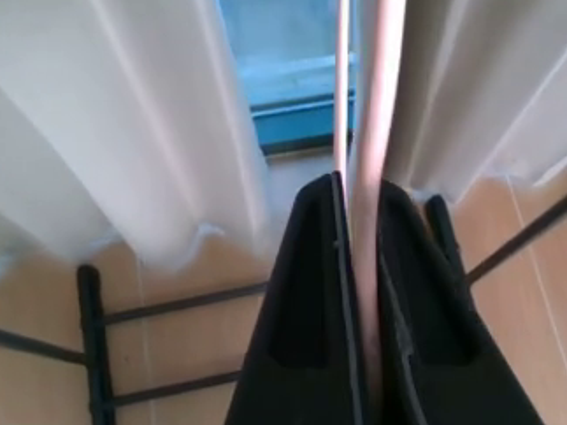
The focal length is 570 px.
Depth reading at pixel x=216, y=381? Tell me briefly.
=> It's about 113.0 centimetres away.
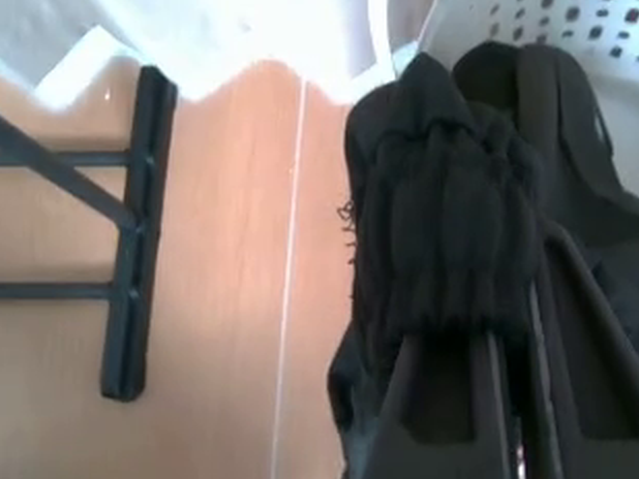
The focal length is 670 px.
Depth reading at pixel x=238, y=81? Tell me briefly.
=> It's about 87.8 centimetres away.
